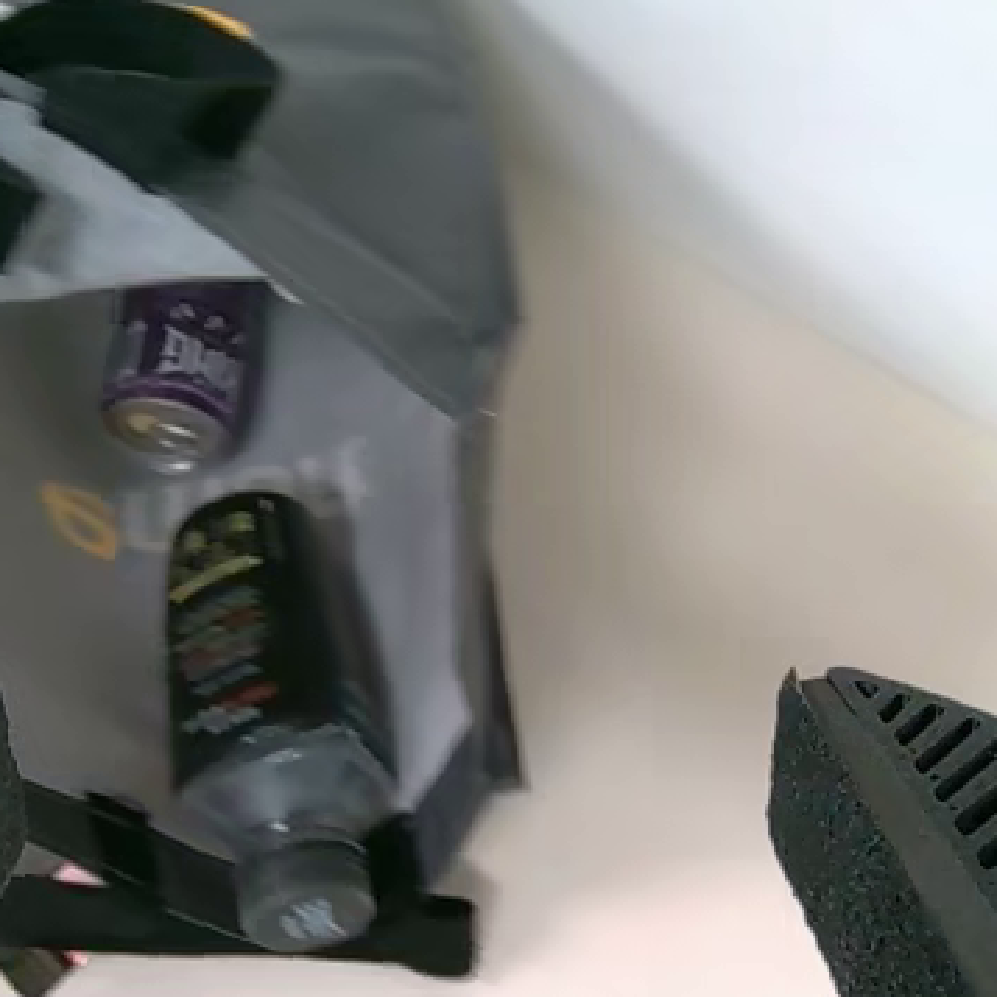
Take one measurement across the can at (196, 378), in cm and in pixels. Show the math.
Physical span ≈ 6.4 cm
Edges: (104, 378), (261, 378)
Span in the image = 261 − 104 = 157 px
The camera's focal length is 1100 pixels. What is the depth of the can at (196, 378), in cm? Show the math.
Depth = focal length × physical span ÷ span in the image = 1100 × 6.4 ÷ 157 = 44.8 cm
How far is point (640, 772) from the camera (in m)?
0.417
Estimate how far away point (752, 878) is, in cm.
39.7
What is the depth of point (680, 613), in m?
0.445
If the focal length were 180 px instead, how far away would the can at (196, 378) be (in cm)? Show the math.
Depth = focal length × physical span ÷ span in the image = 180 × 6.4 ÷ 157 = 7.3 cm
